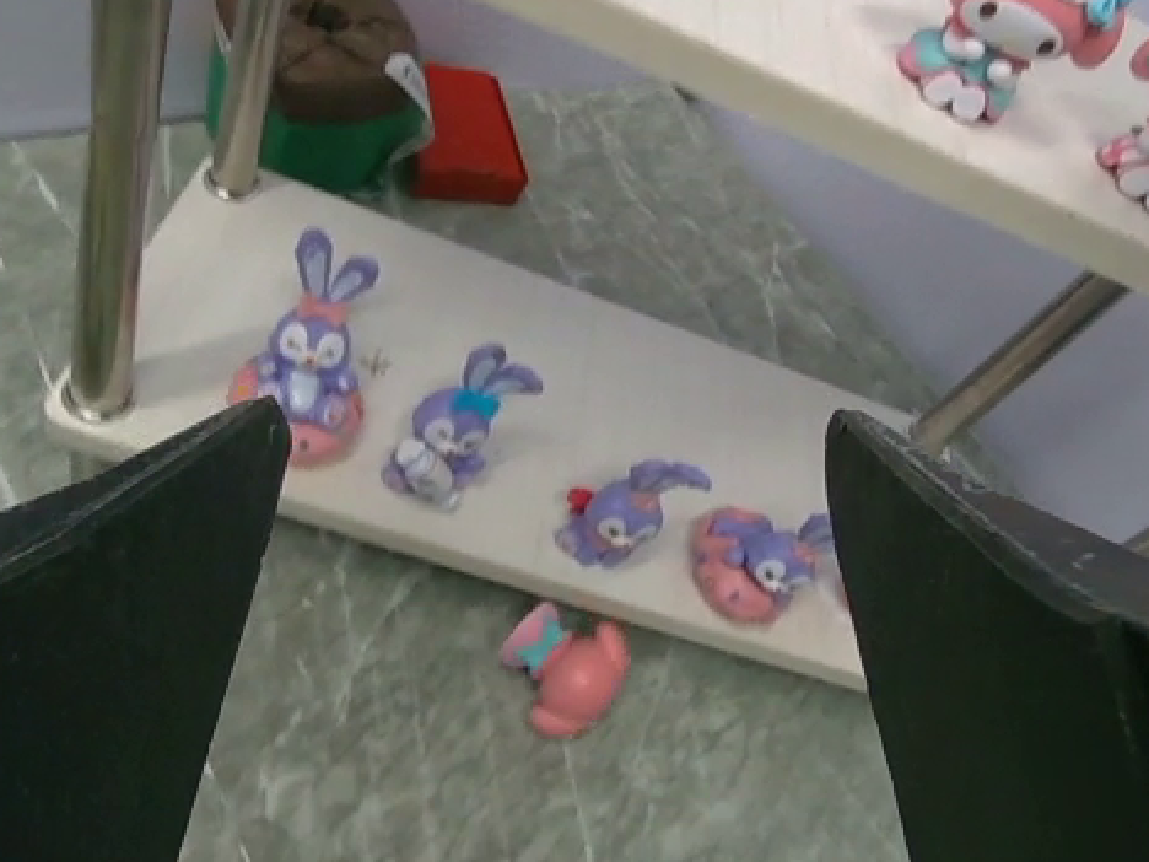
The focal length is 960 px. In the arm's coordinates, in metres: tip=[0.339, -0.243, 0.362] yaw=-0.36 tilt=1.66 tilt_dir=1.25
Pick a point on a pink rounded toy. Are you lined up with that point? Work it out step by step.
Pink rounded toy: at (578, 674)
Where the gripper would land if it went straight down: below the image
Offset right in the image ~ 0.130 m
Offset up in the image ~ 0.114 m
Image right, in the arm's axes = (cos(yaw), sin(yaw)) = (cos(-0.36), sin(-0.36)) = (0.936, -0.352)
Image up, in the arm's axes = (-sin(yaw), cos(yaw)) = (0.352, 0.936)
Move = offset right * image right + offset up * image up = 0.130 * (0.936, -0.352) + 0.114 * (0.352, 0.936) = (0.162, 0.061) m
New position = tip + move = (0.339, -0.243) + (0.162, 0.061) = (0.501, -0.182) m
Length of the move = sqrt(0.162**2 + 0.061**2) = 0.173 m
Lined up (within 0.02 m)? 0.173 >= 0.02, so no
